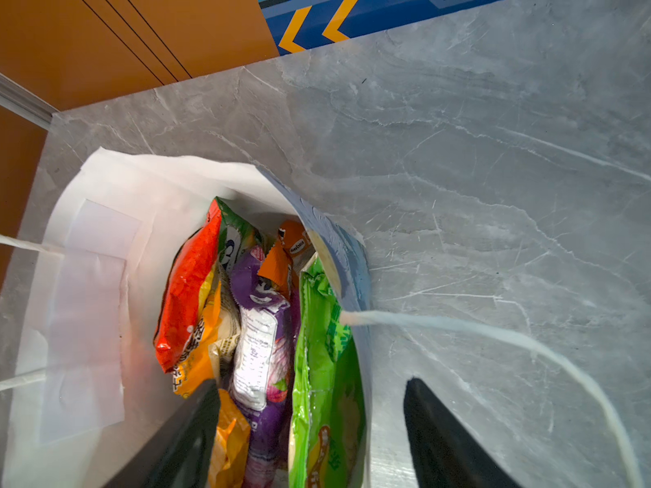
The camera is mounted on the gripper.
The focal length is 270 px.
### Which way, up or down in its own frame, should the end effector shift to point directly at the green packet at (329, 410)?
Down

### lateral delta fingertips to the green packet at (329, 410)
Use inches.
Right 0.5 in

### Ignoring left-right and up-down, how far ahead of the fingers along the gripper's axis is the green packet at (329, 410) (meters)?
0.031 m

